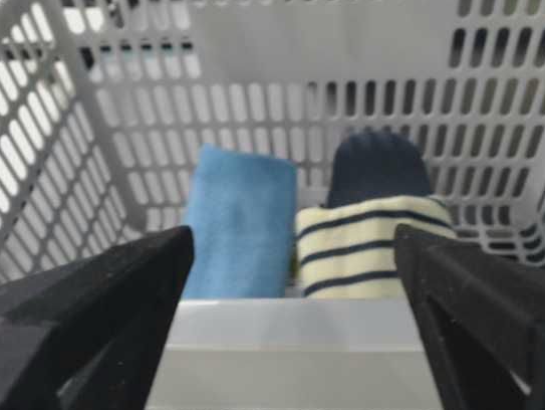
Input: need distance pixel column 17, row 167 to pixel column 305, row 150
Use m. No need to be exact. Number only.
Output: 0.21
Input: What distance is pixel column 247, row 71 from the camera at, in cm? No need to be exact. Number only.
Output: 47
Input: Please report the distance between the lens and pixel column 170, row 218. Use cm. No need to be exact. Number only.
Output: 56
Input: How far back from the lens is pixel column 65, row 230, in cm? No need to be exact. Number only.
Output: 44
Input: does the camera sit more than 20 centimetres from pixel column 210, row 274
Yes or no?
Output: Yes.
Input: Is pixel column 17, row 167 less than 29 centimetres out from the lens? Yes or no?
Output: No.
